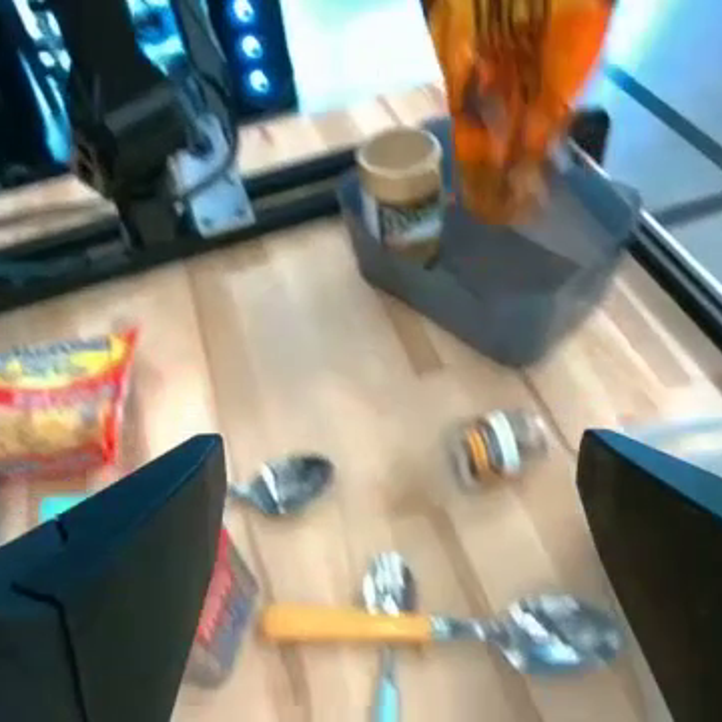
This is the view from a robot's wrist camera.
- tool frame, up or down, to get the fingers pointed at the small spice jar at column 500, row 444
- Move down.
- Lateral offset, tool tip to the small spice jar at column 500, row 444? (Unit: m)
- About 0.074 m to the right, I think.
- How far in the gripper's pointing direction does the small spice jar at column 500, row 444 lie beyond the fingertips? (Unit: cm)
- About 25.1 cm along the axis.
